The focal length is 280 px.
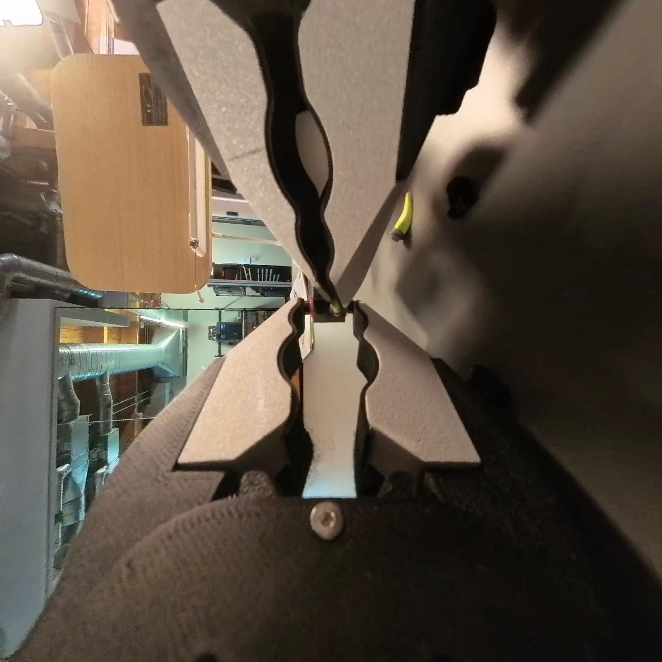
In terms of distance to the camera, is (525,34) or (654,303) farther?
(525,34)

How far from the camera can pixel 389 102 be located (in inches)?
2.55

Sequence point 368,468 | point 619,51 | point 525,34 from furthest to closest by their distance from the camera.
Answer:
point 368,468, point 525,34, point 619,51

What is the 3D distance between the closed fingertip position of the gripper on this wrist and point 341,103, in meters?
0.094

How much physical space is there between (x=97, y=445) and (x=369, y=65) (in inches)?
196.47

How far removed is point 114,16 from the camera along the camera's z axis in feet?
12.869

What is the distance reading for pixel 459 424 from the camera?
0.072 m

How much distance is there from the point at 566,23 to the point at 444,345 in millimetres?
92

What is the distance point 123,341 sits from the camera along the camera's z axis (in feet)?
15.640

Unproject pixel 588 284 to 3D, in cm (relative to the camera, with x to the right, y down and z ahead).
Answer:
(5.8, -1.1, 6.3)

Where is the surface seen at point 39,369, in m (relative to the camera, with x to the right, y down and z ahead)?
(-2.399, 0.319, 2.283)

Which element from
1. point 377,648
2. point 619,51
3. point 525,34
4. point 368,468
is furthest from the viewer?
point 368,468

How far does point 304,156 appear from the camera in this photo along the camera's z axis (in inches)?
4.17

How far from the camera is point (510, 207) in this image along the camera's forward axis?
82 millimetres

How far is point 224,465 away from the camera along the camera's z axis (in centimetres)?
6.3

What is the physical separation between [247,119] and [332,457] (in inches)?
10.53

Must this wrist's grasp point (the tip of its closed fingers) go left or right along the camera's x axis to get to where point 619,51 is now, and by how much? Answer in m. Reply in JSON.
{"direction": "right", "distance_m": 0.059}

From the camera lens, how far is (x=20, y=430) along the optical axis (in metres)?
2.242

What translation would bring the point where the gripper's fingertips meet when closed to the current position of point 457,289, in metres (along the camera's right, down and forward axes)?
(0.047, -0.001, -0.048)

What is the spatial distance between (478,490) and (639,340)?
4.3 centimetres

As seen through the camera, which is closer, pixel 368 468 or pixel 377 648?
pixel 377 648

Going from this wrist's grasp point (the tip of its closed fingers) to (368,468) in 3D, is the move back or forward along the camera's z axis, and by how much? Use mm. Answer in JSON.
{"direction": "forward", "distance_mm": 29}

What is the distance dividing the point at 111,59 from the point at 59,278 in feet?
10.049

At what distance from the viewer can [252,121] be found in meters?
0.078

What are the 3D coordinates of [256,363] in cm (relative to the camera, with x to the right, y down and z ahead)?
(-2.5, 1.1, 9.2)

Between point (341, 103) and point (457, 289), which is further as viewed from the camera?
point (457, 289)

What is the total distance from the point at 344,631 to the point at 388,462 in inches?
1.38
